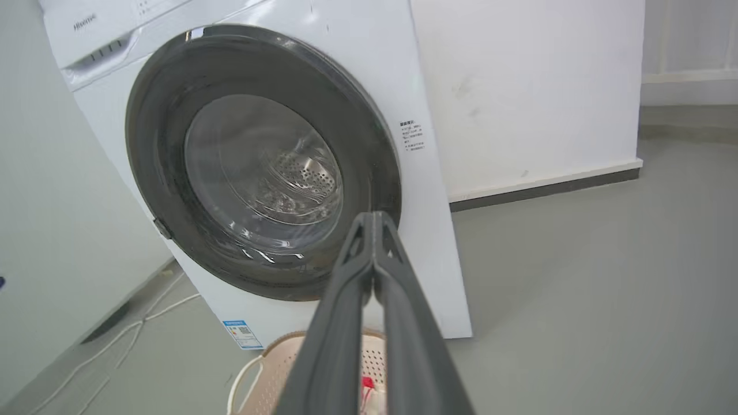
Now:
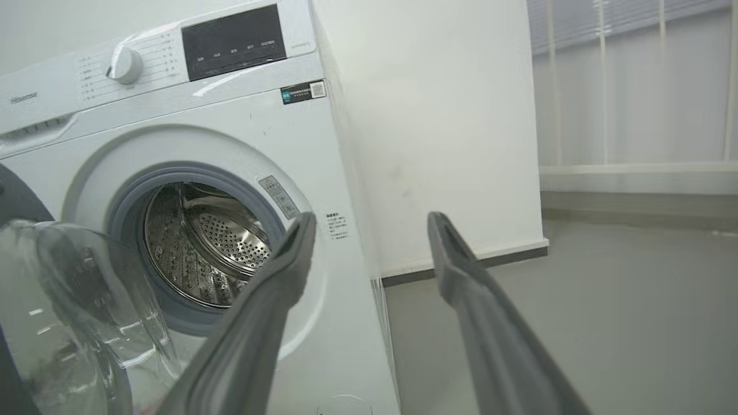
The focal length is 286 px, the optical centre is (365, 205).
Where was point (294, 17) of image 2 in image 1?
out of view
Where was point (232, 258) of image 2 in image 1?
[297, 185]
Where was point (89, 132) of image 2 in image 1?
[150, 51]
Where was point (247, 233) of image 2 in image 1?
[309, 160]
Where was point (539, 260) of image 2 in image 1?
[627, 183]
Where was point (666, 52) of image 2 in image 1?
out of view
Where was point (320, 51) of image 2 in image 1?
out of view
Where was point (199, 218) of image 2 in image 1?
[262, 148]
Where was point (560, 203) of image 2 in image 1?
[659, 119]
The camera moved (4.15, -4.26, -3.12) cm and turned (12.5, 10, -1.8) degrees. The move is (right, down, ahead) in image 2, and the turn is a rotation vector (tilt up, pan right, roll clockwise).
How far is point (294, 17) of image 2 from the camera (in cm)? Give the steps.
Same point in image 1: out of view, so can't triangulate
Depth by eye ≈ 41.2 cm
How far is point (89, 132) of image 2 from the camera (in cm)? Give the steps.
Same point in image 1: (150, 51)
Lens distortion: too large to triangulate
Depth by eye ≈ 44.7 cm
